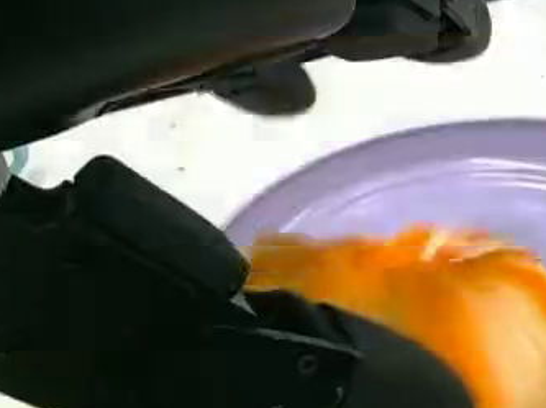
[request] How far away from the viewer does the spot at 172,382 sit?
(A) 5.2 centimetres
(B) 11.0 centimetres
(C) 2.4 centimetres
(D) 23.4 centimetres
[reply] B
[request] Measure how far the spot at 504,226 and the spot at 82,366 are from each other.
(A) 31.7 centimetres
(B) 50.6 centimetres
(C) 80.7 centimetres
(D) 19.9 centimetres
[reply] D
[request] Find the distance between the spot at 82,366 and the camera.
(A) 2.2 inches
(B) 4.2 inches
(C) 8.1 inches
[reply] B
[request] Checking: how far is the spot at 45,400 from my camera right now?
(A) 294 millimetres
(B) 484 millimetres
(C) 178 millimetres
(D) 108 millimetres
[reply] D
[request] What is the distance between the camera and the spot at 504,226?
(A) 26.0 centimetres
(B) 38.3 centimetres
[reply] A
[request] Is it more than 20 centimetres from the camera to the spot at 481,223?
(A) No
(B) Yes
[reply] B
